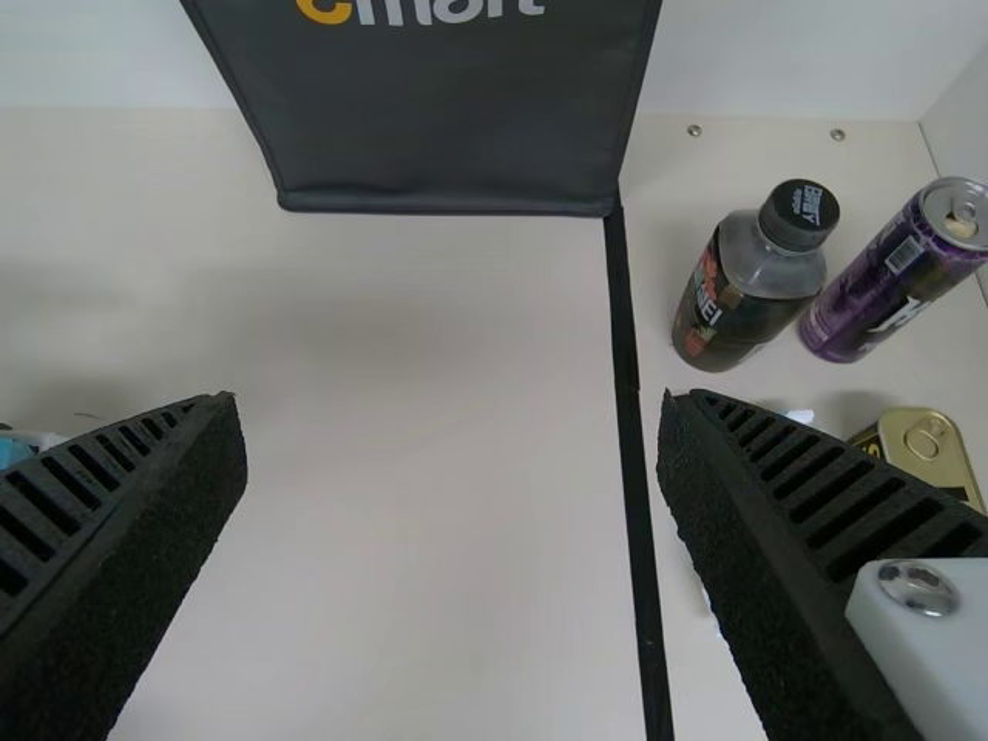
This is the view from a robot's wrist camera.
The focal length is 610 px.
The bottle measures 7.3 centimeters across.
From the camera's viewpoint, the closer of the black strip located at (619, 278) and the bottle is the bottle.
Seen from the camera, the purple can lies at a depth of 36.4 centimeters.
